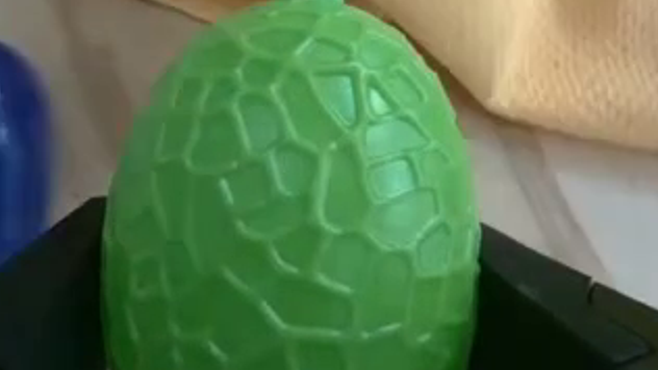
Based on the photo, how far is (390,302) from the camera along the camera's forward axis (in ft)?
0.26

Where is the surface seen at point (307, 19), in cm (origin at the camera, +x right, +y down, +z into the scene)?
(-0.3, -2.1, 8.5)

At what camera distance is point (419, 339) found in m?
0.08

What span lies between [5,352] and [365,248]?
38 mm

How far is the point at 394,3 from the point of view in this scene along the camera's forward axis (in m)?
0.16

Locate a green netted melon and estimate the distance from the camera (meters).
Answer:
(290, 262), 0.075 meters

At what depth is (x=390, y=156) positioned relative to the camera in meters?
0.08

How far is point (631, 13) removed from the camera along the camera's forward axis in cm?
20.8

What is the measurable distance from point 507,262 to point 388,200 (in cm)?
1.9

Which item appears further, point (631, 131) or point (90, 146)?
point (631, 131)

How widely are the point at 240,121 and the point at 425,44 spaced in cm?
10.9

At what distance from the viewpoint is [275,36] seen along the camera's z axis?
0.270 feet

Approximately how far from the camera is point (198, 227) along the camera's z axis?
76mm

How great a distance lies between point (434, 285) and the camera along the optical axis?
8.2cm

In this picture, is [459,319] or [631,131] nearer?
[459,319]

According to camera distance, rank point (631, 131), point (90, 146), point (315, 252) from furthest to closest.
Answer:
1. point (631, 131)
2. point (90, 146)
3. point (315, 252)

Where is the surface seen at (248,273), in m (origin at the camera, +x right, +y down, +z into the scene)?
(-0.009, 0.010, 0.075)
